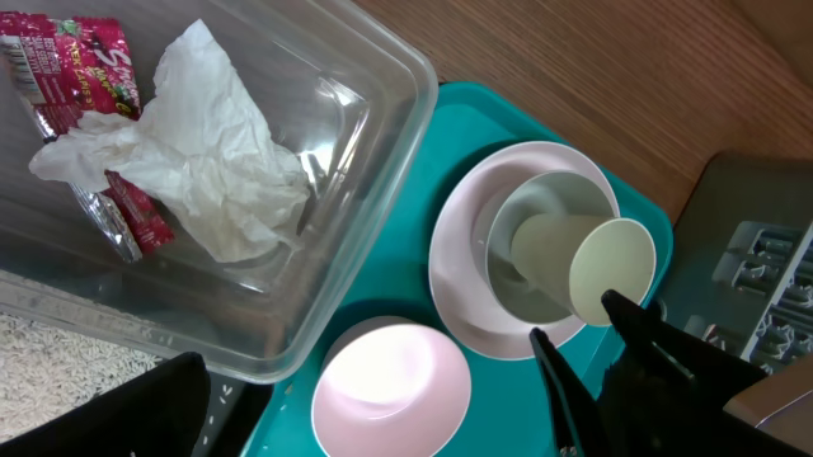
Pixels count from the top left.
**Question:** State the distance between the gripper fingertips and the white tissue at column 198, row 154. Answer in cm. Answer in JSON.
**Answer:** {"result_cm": 20.5}

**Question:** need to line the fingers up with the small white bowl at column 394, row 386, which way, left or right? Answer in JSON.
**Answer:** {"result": "left"}

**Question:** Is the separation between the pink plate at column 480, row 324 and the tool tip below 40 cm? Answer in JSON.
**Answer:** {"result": true}

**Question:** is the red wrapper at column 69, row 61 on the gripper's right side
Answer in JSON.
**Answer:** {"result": false}

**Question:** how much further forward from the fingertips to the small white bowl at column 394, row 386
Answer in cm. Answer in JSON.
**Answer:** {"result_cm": 17.7}

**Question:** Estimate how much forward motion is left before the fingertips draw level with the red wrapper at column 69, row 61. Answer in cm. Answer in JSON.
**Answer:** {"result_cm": 16.7}

